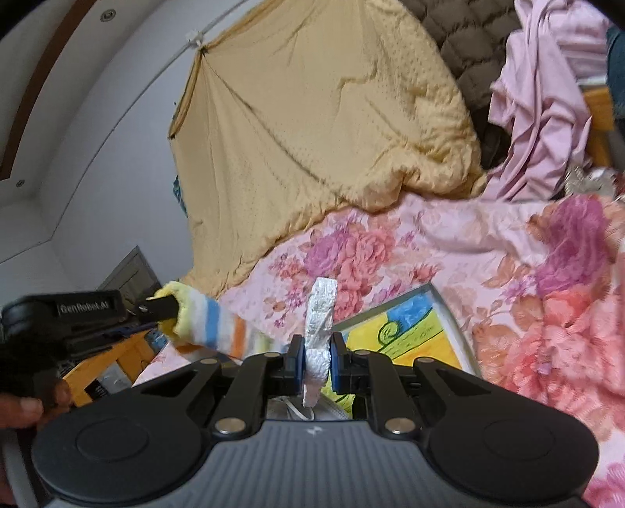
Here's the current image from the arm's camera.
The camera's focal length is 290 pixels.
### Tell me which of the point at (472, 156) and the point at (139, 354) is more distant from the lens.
Of the point at (472, 156) and the point at (139, 354), the one with the larger depth is the point at (139, 354).

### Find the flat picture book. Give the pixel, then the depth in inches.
(410, 332), 14.4 inches

